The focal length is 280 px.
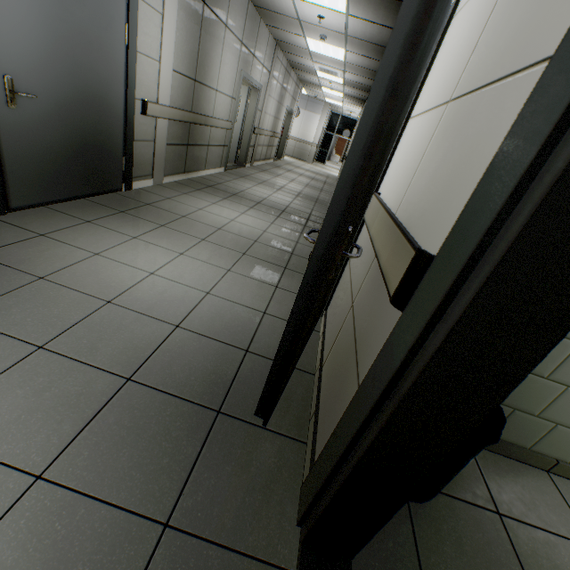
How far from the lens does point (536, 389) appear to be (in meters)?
1.55

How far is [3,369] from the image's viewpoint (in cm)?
135

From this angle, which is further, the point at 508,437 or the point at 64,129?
the point at 64,129

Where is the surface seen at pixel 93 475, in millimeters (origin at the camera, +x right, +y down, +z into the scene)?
(-739, 732, 1098)

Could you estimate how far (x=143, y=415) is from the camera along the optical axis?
135 cm

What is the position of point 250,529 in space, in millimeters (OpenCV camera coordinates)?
(-131, 936, 1091)

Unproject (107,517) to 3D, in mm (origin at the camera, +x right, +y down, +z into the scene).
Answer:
(-626, 820, 1004)

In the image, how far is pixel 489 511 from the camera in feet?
4.68

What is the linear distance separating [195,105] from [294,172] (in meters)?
6.89

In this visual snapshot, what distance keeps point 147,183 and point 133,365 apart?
3672 millimetres

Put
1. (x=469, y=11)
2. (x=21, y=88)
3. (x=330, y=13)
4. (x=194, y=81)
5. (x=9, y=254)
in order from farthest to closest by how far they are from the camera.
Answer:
(x=330, y=13) > (x=194, y=81) > (x=21, y=88) > (x=9, y=254) > (x=469, y=11)

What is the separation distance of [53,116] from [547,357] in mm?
4183

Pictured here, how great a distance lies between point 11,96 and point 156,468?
3.00m

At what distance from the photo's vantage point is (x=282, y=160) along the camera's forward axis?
14.3m

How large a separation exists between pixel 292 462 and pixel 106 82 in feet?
13.2

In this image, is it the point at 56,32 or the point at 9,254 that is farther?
the point at 56,32

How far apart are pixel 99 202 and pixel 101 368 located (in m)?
2.62

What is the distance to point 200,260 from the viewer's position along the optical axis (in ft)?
9.30

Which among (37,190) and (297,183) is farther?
(297,183)

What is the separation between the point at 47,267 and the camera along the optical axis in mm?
2076

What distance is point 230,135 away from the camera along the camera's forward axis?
6.89 meters

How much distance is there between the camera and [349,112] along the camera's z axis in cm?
1708

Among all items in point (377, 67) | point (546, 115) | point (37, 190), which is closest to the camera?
point (546, 115)
